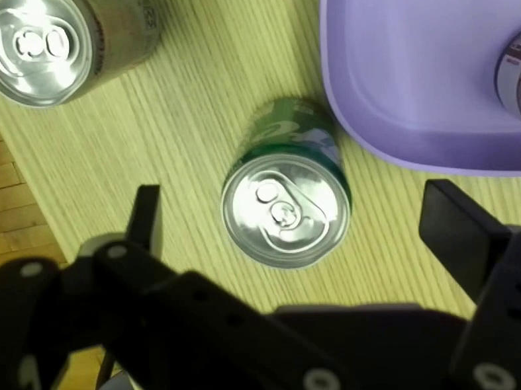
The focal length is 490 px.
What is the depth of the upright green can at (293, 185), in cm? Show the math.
Actual span ~ 5.3 cm
Endpoints: (237, 159), (351, 212)
Span in pixels = sqrt((351 - 237)**2 + (212 - 159)**2) = 126 px
Distance = focal length * actual span / span in pixels = 490 * 5.3 / 126 = 20.6 cm
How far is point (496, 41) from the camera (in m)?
0.263
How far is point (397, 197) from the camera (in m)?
0.303
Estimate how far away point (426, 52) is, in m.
0.271
